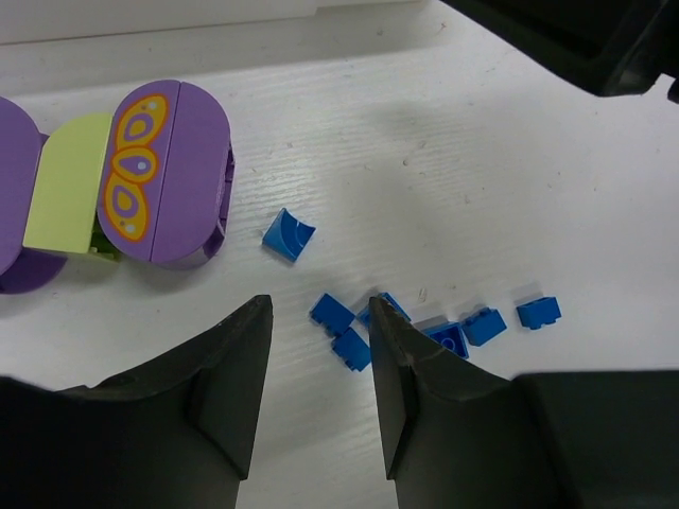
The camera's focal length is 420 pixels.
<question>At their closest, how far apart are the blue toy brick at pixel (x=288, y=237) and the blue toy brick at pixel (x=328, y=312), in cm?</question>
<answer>1.8</answer>
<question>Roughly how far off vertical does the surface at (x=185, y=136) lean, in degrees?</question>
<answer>89</answer>
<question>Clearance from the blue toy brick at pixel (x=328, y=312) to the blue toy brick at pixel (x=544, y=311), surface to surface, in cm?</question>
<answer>7.7</answer>
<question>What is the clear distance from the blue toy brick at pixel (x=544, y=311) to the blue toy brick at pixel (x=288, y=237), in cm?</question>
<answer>9.8</answer>
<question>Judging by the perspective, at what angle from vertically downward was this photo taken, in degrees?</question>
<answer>13</answer>
